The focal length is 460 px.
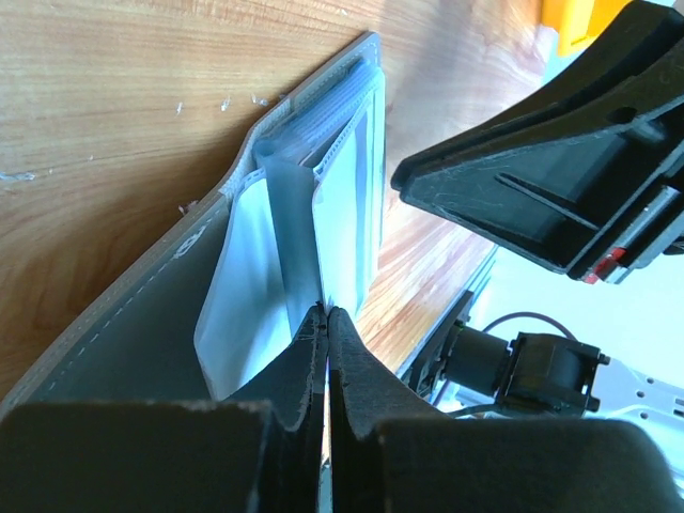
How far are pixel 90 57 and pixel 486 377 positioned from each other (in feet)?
1.510

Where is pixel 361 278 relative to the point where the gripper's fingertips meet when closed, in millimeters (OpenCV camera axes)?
(12, -11, 24)

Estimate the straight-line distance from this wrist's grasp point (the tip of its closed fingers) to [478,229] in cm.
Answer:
7.9

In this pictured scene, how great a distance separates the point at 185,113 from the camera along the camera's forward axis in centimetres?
10.3

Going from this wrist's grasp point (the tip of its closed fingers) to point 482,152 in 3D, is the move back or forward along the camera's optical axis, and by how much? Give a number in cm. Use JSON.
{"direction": "forward", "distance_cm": 2.6}

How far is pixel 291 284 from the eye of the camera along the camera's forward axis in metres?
0.133

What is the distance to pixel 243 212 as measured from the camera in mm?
111

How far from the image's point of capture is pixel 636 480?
0.030 metres

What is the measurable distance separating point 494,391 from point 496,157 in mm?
351

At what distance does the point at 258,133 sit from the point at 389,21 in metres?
0.090

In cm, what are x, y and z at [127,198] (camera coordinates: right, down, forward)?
(-4.5, -1.2, 9.6)

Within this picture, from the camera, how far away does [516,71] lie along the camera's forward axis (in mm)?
436

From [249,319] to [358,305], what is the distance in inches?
2.48

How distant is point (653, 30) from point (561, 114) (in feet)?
0.142

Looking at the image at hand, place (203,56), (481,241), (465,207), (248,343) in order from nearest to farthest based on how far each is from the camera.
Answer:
(203,56)
(248,343)
(465,207)
(481,241)

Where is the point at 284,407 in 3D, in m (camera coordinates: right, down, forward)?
(-0.009, 0.024, 0.072)

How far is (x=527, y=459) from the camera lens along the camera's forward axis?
31 millimetres

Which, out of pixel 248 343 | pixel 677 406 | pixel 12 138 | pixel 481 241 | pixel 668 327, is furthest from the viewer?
pixel 668 327

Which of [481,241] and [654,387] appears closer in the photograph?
[654,387]

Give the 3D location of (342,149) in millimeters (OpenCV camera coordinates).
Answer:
(0, -29, 126)

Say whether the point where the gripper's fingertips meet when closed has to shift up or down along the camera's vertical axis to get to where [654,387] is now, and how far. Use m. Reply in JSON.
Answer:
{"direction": "down", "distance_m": 0.099}

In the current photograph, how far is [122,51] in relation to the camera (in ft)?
0.279

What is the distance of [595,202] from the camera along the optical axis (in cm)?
18.8

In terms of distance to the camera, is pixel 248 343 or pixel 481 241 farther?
pixel 481 241

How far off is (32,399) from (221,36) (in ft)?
0.278

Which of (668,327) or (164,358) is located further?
(668,327)

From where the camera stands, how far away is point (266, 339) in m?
0.131
